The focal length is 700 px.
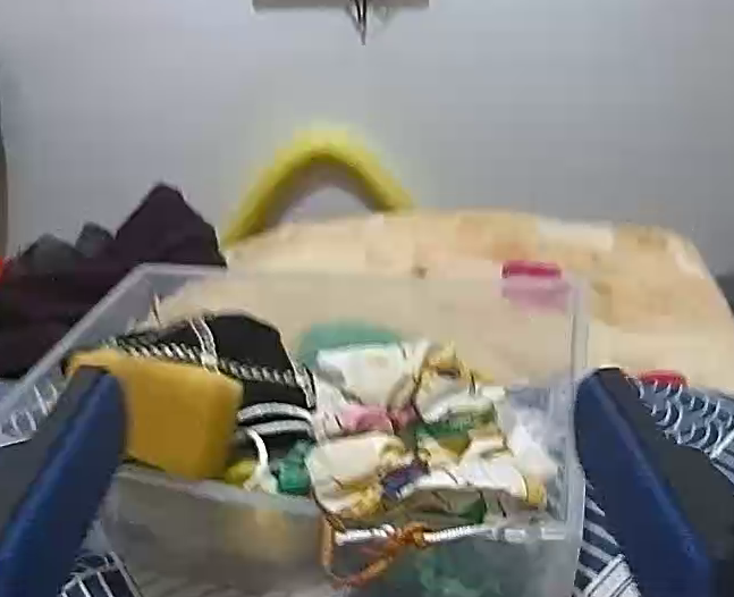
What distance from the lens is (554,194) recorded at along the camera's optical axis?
1.66 m

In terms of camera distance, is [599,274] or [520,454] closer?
[520,454]

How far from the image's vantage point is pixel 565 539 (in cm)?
20.8

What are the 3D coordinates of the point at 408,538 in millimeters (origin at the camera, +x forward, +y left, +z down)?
(209, -13, 75)

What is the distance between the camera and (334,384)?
0.892 ft

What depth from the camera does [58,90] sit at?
1658 millimetres

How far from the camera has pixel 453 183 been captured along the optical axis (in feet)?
5.48

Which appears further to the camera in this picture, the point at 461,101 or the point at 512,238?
the point at 461,101

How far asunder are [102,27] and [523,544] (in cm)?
171.1

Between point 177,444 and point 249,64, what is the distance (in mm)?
1485

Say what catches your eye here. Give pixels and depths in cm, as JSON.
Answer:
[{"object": "bin", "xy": [478, 583], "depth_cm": 23.4}]

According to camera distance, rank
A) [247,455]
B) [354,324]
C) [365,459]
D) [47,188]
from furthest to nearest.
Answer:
[47,188] > [354,324] > [247,455] > [365,459]

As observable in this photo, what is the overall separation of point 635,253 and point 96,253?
0.80m

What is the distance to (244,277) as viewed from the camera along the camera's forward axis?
38.9cm

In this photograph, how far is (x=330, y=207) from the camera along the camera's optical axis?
5.637ft

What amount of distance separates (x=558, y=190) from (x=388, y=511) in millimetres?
1541

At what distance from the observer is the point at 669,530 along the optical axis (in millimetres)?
83

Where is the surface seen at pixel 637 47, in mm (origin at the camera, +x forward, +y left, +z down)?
(1474, -635, -567)
